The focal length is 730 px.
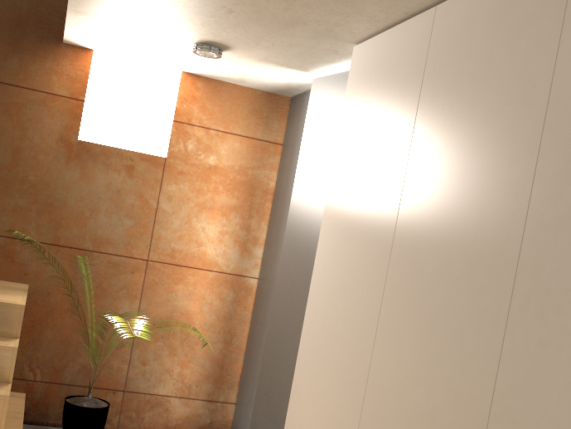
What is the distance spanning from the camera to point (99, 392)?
16.1 feet

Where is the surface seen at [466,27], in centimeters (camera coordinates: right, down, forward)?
(65, -67, 271)

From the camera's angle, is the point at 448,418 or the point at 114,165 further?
the point at 114,165

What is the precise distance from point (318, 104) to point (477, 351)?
2396mm

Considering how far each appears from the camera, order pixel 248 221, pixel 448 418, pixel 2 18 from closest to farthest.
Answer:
pixel 448 418
pixel 2 18
pixel 248 221

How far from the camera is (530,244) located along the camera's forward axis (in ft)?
6.97

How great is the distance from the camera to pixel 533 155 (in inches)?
86.5

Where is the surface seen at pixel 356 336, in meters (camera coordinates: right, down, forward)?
(0.30, 0.51, 3.06)

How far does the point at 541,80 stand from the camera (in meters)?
2.23

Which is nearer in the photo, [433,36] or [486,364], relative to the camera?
[486,364]

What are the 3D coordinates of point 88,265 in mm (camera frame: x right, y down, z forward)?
(-1298, 338, 4772)

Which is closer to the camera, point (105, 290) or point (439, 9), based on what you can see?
point (439, 9)

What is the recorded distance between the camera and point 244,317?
5.23m

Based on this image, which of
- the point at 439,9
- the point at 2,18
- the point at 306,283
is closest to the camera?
the point at 439,9

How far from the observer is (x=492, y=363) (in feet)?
7.15

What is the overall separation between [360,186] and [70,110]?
237 cm

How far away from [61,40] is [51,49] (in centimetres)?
9

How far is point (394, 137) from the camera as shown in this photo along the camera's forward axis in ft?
10.1

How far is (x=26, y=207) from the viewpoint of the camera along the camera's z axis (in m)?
4.74

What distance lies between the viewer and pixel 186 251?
5.08 metres

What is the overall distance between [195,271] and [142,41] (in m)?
1.60

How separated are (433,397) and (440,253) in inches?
19.4

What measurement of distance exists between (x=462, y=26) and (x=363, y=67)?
859mm
